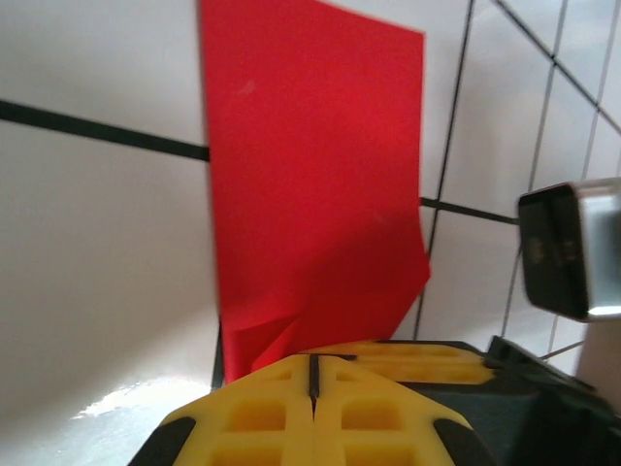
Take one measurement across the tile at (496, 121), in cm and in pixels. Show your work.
Physical size ≈ 9.4 cm
Opposite edges: (481, 209), (514, 26)
Apparent size = √((514 - 481)² + (209 - 26)²) = 186 px
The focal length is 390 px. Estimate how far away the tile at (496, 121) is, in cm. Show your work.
Depth = focal length · physical size / apparent size = 390 · 9.4 / 186 = 19.7 cm
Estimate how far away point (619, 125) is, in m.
0.341
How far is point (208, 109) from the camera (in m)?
0.098
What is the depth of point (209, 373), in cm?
11.1
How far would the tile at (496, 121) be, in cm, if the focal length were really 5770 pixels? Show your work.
Depth = focal length · physical size / apparent size = 5770 · 9.4 / 186 = 291.6 cm
